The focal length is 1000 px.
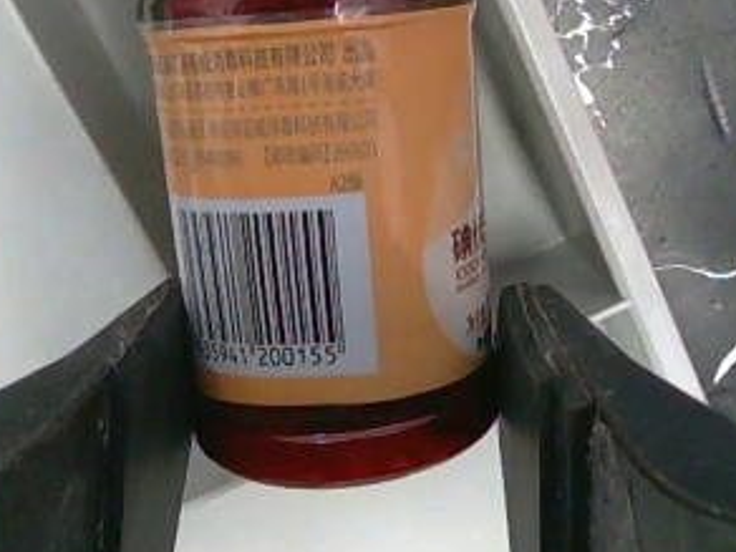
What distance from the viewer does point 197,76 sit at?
0.116 m

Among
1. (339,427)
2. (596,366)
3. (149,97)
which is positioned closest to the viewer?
(596,366)

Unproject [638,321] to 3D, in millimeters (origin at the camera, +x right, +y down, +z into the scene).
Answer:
(46, 7, 166)

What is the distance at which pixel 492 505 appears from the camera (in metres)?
0.215

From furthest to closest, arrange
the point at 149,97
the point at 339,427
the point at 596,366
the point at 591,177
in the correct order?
the point at 149,97 → the point at 591,177 → the point at 339,427 → the point at 596,366

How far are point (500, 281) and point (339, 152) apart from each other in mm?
85

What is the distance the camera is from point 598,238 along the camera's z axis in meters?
0.161

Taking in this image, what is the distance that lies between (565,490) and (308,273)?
4.2cm

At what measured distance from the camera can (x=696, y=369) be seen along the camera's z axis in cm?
20.8

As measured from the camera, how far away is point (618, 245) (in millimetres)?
161

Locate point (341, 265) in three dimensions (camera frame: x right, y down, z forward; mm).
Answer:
(-3, -1, 119)

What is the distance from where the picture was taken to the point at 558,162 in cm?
16.5

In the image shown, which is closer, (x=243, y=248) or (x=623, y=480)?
(x=623, y=480)

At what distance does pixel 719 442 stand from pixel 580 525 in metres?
0.014

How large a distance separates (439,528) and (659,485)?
152 millimetres

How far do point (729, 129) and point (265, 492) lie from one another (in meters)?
0.119

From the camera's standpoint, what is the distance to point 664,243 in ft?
0.651

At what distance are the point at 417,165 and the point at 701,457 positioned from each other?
0.174 feet

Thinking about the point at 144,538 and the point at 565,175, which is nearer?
the point at 144,538

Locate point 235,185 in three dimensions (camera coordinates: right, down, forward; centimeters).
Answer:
(-1.6, -1.1, 11.8)

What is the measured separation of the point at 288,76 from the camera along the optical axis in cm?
11.3

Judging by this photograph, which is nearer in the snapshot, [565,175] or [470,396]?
[470,396]

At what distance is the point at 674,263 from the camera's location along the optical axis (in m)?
0.200
